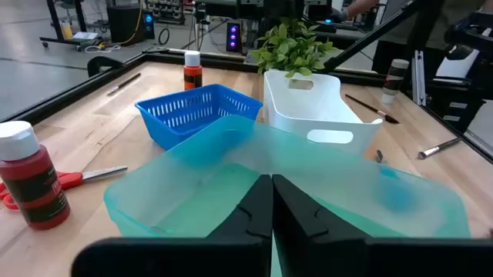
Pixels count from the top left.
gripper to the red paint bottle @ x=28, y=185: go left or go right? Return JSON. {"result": "left"}
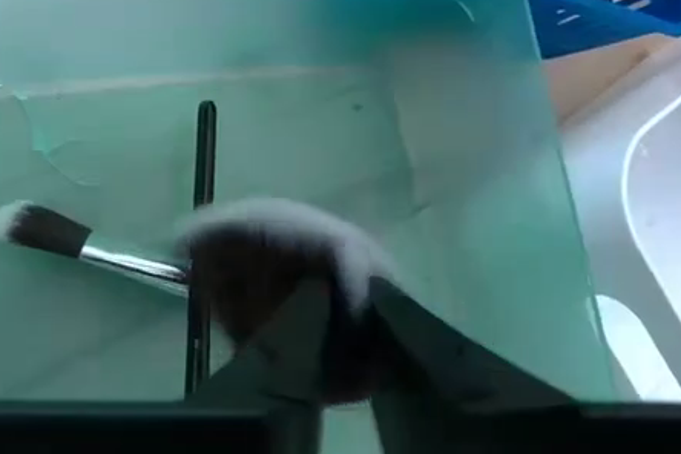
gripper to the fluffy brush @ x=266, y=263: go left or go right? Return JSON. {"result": "left"}
